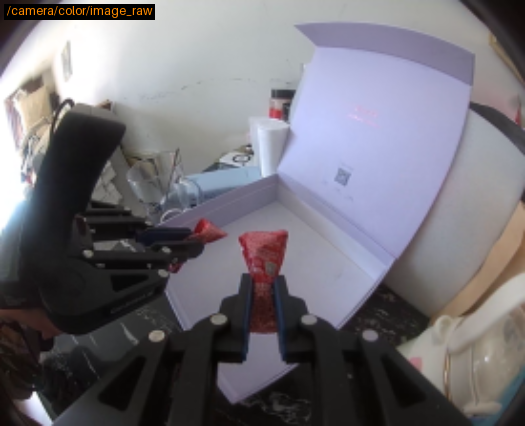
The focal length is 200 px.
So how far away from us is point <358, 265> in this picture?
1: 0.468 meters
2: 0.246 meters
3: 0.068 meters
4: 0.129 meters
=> 2
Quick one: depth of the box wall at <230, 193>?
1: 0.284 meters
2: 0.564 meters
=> 1
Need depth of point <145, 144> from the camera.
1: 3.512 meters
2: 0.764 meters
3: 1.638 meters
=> 2
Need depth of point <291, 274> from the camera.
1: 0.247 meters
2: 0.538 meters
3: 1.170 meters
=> 1
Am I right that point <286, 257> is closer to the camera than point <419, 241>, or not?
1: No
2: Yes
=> 1
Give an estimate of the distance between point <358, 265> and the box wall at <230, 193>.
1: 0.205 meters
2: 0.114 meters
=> 1
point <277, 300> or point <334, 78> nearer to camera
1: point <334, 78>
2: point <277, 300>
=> 2
